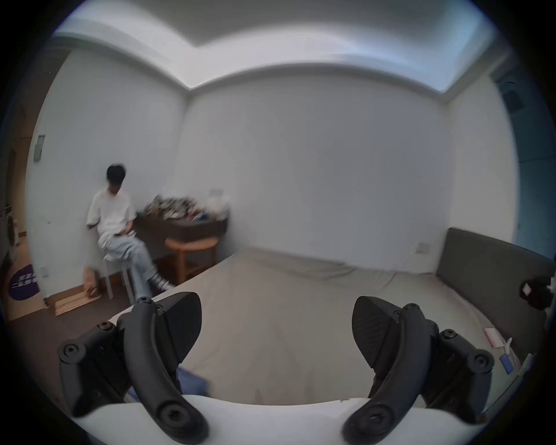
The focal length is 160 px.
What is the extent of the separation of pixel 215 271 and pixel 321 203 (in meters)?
1.025

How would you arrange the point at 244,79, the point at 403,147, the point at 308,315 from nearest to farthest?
the point at 308,315, the point at 403,147, the point at 244,79

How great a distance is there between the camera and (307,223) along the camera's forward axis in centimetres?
145.4

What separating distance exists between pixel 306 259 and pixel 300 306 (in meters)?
0.710

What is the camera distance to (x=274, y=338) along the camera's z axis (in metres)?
0.554

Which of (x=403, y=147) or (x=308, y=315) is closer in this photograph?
(x=308, y=315)

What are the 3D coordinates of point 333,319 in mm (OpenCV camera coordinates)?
(271, 478, 699)

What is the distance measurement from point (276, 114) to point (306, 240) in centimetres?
129.1

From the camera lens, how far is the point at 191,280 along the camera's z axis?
0.890 metres

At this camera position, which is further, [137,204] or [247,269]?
[137,204]

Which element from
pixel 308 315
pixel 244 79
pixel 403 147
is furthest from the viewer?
pixel 244 79

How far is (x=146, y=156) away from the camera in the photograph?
1430 mm

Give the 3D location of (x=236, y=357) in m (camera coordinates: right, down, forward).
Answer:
(-0.146, 0.465, 0.434)

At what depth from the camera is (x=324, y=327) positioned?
640 mm

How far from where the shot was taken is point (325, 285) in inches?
41.77

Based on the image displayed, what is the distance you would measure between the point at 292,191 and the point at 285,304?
0.981 meters

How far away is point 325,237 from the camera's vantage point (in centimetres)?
141.9

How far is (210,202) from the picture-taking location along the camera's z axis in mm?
1713

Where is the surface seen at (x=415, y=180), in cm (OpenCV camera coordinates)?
(124.5, -38.9, 111.8)

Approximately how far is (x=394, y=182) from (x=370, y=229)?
476mm

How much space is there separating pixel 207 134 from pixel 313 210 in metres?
1.549

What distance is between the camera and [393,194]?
1202 millimetres

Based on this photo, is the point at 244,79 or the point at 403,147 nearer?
the point at 403,147
